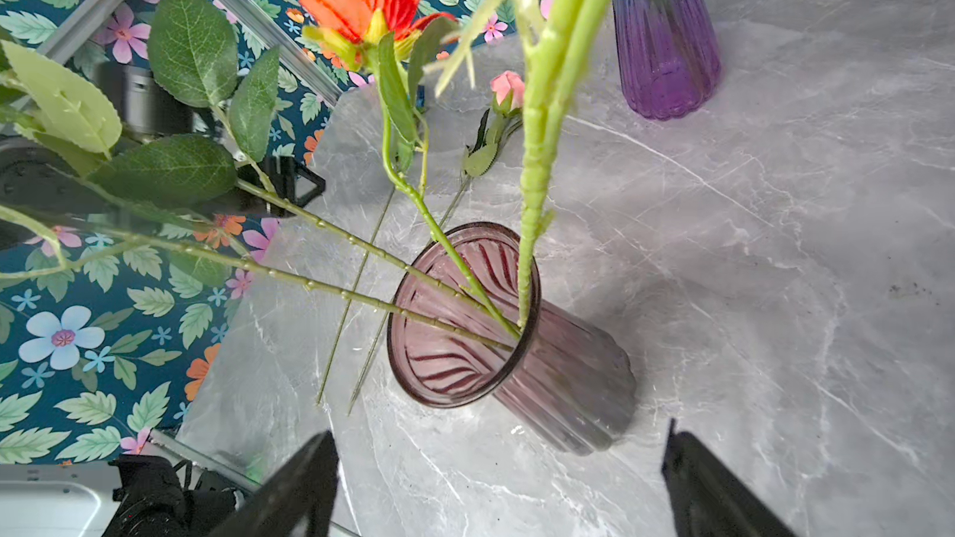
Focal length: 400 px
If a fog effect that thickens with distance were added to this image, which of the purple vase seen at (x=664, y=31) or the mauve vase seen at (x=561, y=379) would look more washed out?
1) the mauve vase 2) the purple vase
2
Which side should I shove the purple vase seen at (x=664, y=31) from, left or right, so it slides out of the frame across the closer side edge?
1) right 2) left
2
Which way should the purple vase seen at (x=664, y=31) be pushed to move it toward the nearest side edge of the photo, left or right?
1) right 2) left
1
